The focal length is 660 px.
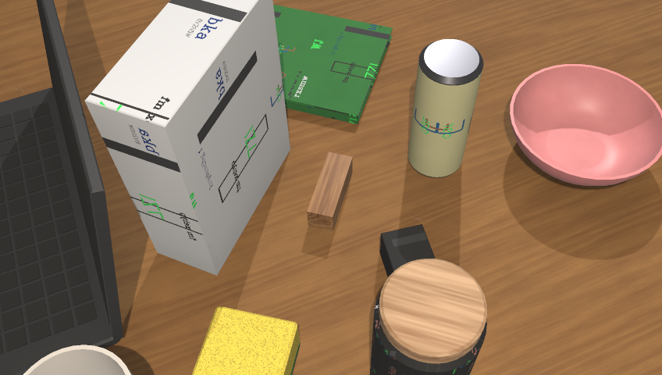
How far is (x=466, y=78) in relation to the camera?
52.9cm

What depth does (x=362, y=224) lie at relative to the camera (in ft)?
2.00

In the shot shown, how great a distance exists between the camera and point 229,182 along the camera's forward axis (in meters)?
0.54

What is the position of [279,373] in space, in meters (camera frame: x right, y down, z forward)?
(-0.038, 0.137, 0.489)

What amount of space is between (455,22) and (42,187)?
0.48 meters

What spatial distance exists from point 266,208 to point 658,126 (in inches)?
14.71

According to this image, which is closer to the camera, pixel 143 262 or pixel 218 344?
pixel 218 344

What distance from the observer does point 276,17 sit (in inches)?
29.83

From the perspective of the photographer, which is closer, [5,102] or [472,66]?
[472,66]

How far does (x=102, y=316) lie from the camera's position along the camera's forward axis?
548mm

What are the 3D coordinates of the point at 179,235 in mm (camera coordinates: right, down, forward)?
(-125, 40, 544)

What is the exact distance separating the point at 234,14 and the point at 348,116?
221 mm

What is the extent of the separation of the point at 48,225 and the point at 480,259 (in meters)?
0.39

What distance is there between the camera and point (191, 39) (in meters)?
0.46

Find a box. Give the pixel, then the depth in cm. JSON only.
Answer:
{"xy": [197, 123], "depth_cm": 45.7}

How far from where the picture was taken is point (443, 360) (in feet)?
1.29

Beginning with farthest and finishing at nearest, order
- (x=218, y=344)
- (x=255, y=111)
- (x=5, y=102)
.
(x=5, y=102)
(x=255, y=111)
(x=218, y=344)

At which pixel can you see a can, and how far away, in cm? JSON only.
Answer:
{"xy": [443, 106], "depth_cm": 55.1}

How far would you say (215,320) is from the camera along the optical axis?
51.4 centimetres
